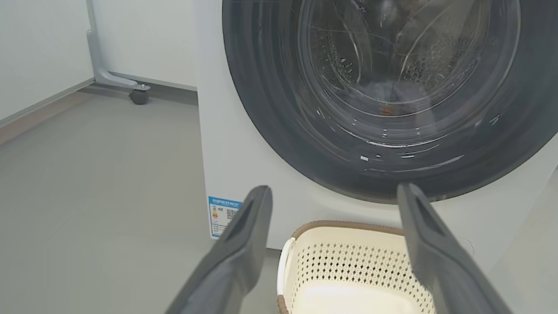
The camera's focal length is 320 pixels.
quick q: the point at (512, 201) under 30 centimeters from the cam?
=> No
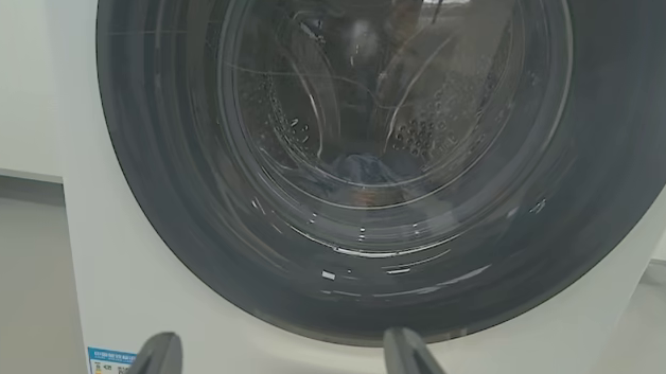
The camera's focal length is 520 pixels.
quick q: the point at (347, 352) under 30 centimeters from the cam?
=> No
